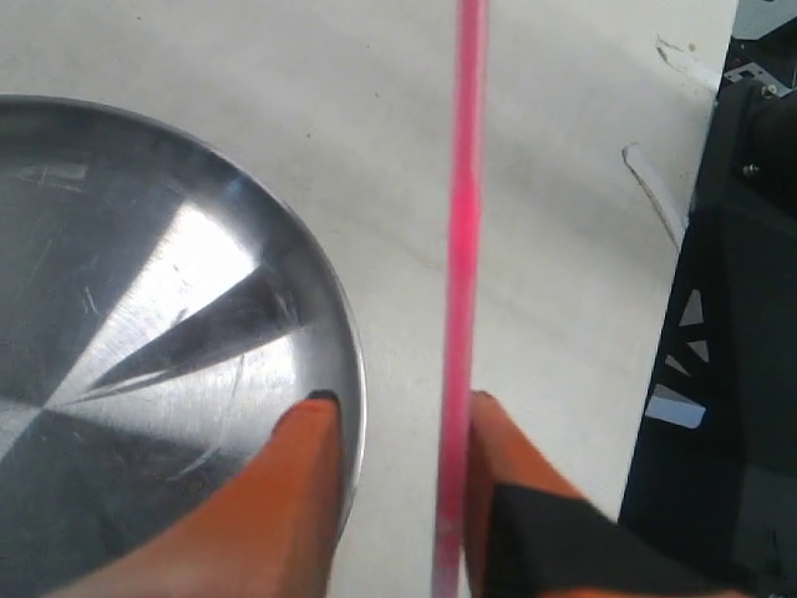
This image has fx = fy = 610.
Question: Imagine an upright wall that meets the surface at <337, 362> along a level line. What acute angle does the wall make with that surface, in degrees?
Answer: 66

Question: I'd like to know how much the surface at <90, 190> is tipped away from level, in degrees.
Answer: 4

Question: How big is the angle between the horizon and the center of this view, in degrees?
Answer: 66

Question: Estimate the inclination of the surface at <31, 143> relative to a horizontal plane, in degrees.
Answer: 24

